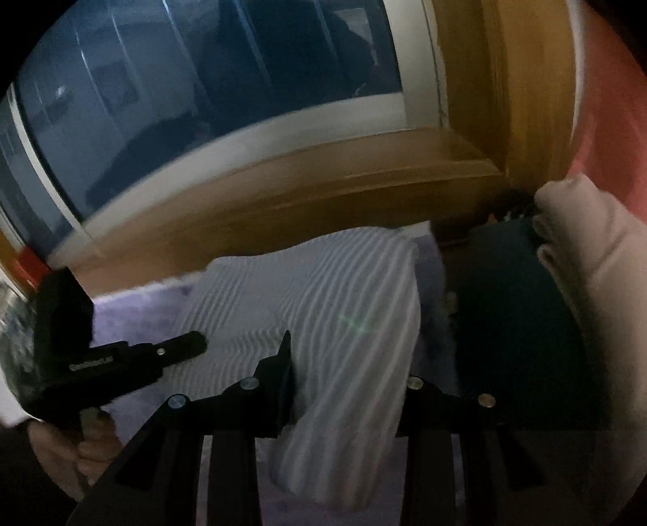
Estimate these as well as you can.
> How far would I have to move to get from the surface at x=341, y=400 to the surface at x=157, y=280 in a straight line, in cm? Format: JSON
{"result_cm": 32.1}
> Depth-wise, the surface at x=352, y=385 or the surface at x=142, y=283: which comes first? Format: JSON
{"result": "surface at x=352, y=385"}
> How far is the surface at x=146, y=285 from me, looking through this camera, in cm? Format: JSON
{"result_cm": 29.5}
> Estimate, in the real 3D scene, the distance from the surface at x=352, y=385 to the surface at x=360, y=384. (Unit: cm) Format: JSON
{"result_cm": 0.3}
